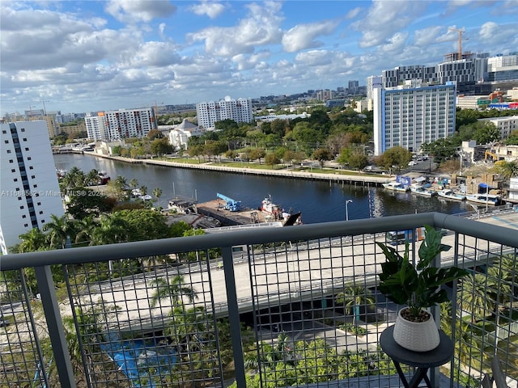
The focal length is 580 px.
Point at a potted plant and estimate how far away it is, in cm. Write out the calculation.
Location: (416, 290)
Endpoints: (414, 350), (426, 225)
Apparent size = √((426 − 414)² + (350 − 225)²) = 126 px
Physical size ≈ 40.5 cm
Depth = focal length × physical size / apparent size = 580 × 40.5 / 126 = 186.4 cm
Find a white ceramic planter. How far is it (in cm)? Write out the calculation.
Location: (416, 334)
Endpoints: (394, 328), (439, 340)
Apparent size = √((439 − 394)² + (340 − 328)²) = 47 px
Physical size ≈ 15.2 cm
Depth = focal length × physical size / apparent size = 580 × 15.2 / 47 = 187.6 cm
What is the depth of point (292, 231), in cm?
187.2
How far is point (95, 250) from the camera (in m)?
1.87
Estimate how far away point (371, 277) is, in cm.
189.0
